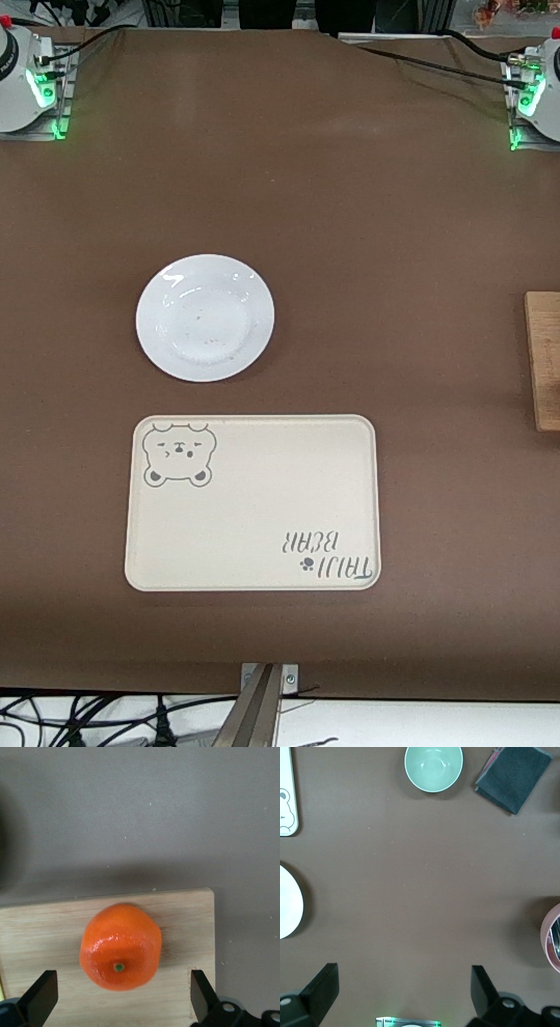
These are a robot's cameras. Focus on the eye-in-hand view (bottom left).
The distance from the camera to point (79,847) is 23cm.
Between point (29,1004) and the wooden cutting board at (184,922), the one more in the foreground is point (29,1004).
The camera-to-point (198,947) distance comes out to 24cm.
